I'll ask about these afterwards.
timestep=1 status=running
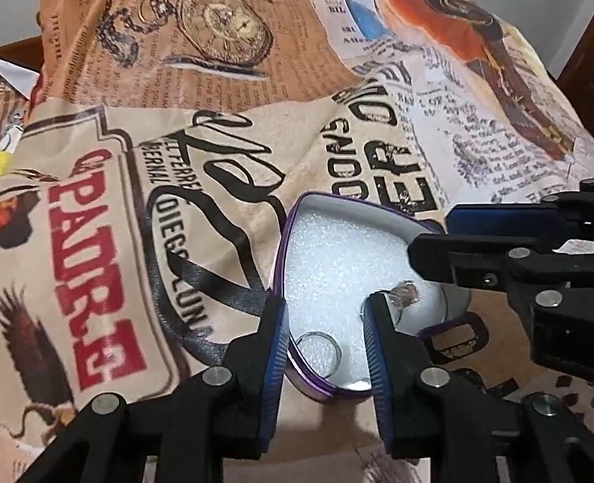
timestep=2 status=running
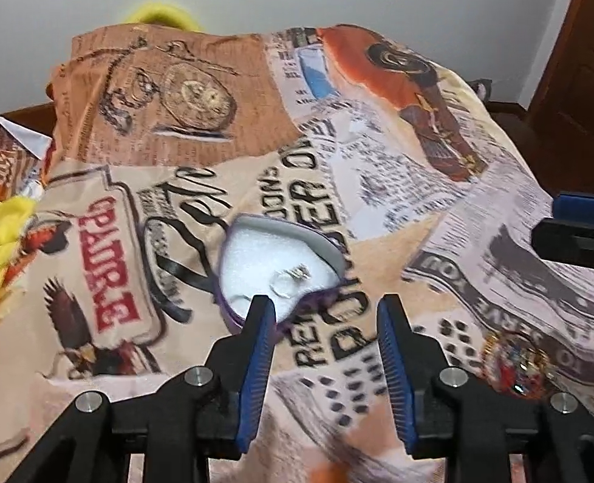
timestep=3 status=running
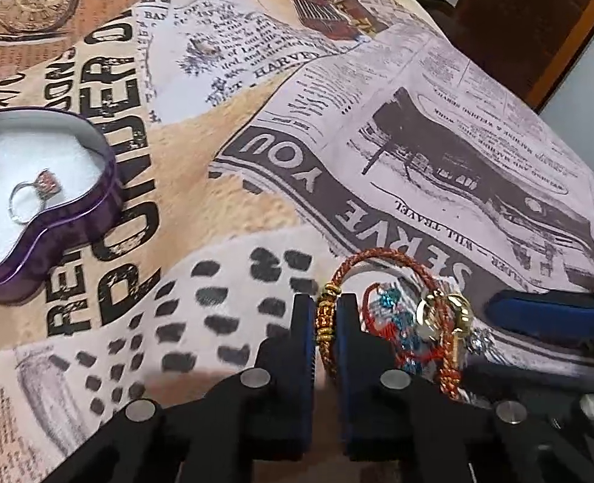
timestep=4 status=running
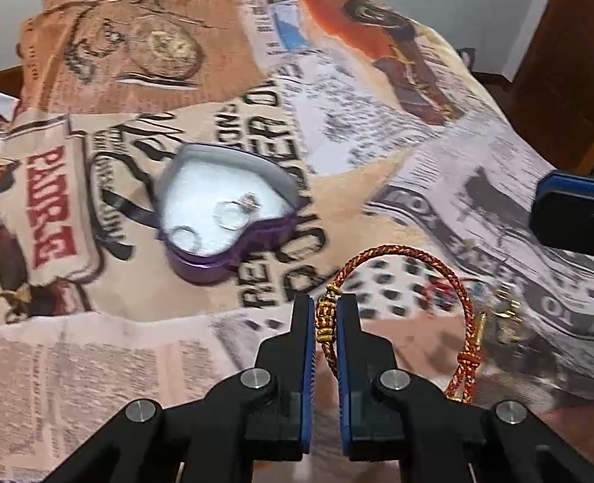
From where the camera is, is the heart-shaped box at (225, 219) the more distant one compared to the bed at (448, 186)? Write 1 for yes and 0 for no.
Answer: 0
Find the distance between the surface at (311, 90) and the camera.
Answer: 15.6 in
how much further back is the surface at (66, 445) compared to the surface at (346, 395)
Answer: 2.8 in
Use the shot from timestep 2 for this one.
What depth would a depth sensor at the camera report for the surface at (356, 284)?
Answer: 12.2 in
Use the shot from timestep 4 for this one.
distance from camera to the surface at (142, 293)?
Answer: 8.9 in
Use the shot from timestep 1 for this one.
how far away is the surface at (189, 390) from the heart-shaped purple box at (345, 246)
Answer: 4.9 in
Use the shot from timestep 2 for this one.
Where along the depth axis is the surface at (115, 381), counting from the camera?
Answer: 8.8 in
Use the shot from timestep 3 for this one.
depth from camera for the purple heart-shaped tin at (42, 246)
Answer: 5.7 in
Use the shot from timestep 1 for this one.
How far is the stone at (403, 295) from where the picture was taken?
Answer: 6.8 in
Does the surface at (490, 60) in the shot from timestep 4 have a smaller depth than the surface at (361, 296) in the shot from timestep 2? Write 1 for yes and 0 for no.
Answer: 0
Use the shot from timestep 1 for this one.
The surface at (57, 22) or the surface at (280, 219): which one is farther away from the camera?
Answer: The surface at (57, 22)
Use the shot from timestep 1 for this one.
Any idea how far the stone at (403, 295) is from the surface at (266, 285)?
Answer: 2.7 in
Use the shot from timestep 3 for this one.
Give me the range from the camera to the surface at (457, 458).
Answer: 2.2 in
